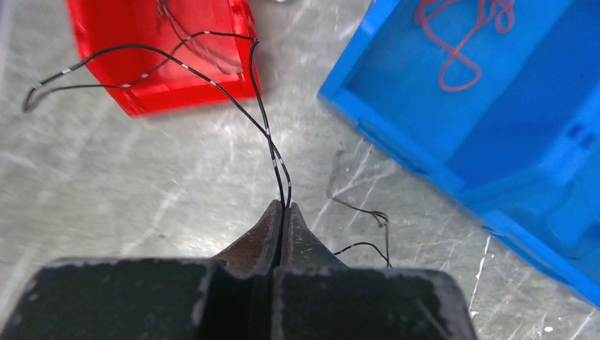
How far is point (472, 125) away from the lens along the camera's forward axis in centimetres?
29.4

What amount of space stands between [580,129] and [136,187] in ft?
1.17

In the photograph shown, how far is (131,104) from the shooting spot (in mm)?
255

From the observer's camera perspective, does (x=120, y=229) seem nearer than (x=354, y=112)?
No

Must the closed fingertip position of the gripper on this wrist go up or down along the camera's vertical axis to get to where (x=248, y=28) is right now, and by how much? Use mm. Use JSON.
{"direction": "up", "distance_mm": 121}

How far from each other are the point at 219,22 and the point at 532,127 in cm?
27.2

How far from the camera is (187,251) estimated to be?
303 millimetres

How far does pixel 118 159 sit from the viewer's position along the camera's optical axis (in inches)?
11.74

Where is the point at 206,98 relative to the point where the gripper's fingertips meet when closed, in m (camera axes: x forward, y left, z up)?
(0.113, 0.073, 0.081)

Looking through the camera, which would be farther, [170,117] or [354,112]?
[170,117]

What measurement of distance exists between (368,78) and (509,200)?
0.16 m

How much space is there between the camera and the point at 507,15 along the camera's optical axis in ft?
0.94

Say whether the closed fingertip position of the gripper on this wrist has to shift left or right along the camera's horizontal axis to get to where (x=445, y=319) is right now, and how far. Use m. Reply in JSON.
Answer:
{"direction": "right", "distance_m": 0.021}

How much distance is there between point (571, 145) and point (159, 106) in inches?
11.93

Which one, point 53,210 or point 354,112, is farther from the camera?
point 53,210

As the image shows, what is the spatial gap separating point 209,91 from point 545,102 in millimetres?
261

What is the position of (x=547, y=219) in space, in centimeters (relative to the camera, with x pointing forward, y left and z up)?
(30.1, -24.8, -4.8)

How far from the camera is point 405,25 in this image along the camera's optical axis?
0.28 m

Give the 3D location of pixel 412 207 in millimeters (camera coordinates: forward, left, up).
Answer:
(302, -112, -35)

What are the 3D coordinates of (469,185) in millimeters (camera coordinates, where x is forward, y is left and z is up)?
(239, -134, -10)

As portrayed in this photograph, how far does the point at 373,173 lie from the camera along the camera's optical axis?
30.0 centimetres

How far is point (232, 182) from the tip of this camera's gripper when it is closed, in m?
0.16

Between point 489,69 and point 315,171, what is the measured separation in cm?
19.4

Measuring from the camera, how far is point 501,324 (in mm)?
309

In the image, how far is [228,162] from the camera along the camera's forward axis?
299 mm
